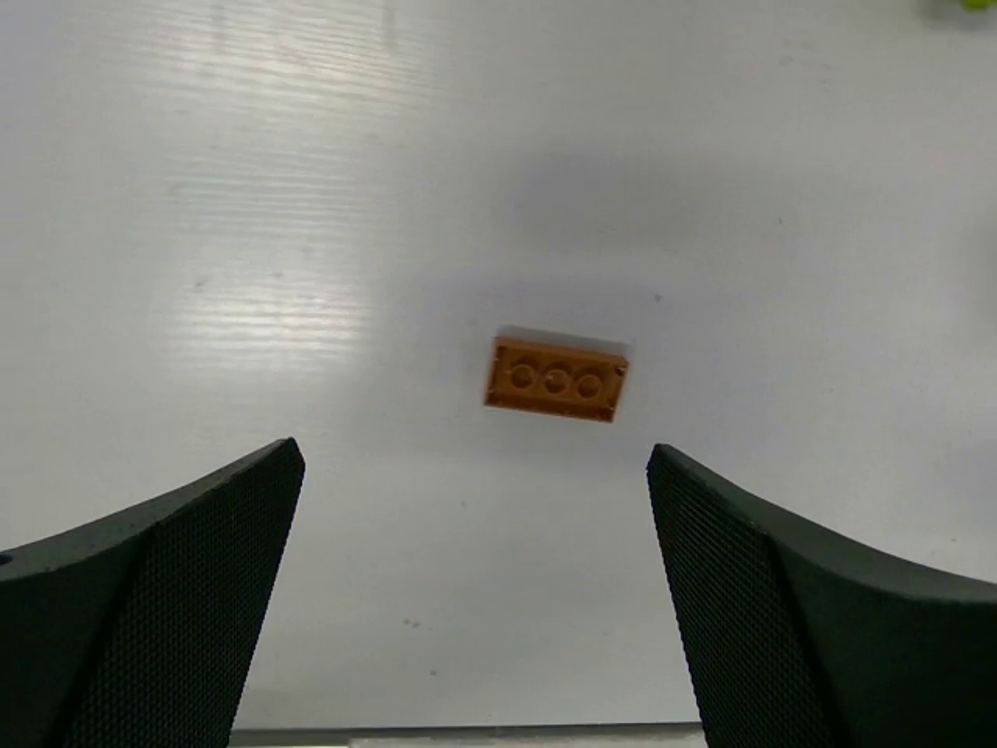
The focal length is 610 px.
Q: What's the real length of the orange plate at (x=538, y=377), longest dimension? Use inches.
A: close to 2.5 inches
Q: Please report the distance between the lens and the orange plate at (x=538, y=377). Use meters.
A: Roughly 0.291 meters.
